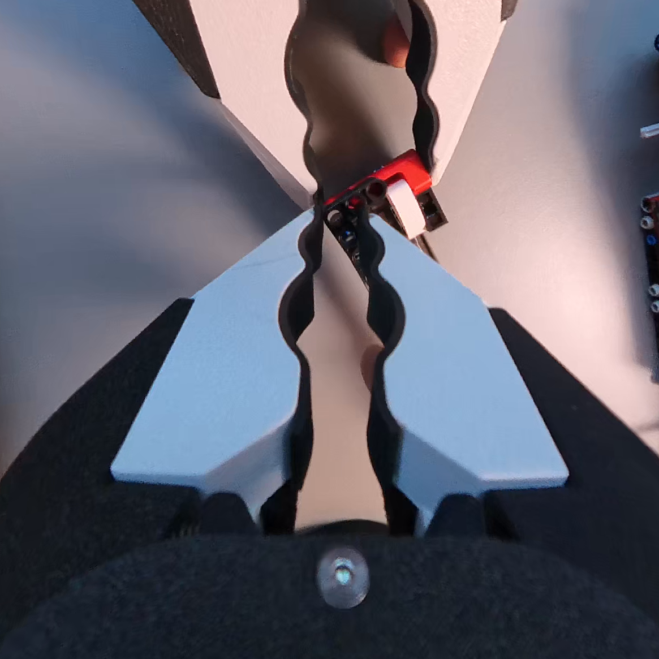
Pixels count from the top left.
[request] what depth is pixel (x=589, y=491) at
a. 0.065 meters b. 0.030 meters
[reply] a
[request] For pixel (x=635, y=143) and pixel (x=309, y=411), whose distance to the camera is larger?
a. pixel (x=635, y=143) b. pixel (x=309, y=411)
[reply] a
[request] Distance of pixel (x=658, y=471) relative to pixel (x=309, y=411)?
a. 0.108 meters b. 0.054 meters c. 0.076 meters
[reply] b
